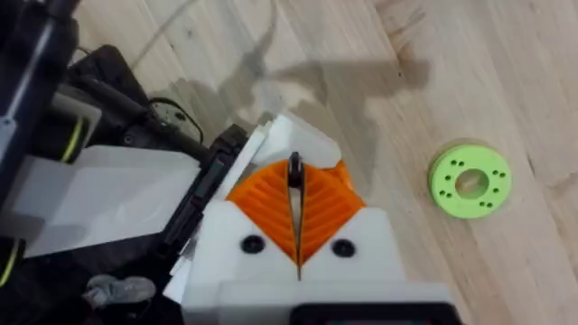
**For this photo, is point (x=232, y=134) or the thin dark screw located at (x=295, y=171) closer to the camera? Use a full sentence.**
In the depth comparison of point (x=232, y=134) and the thin dark screw located at (x=295, y=171), the closer one is the thin dark screw located at (x=295, y=171).

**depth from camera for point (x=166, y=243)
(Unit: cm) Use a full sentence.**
From the viewpoint of this photo, point (x=166, y=243) is 23.4 cm away.

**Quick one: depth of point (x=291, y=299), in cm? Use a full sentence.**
In this image, the depth of point (x=291, y=299) is roughly 10.1 cm.

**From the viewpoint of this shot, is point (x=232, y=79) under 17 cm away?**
no

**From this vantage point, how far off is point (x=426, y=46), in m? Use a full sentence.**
The camera sees point (x=426, y=46) at a depth of 0.370 m.

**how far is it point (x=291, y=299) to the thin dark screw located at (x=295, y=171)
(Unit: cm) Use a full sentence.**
The straight-line distance between point (x=291, y=299) and the thin dark screw located at (x=295, y=171) is 9.2 cm.

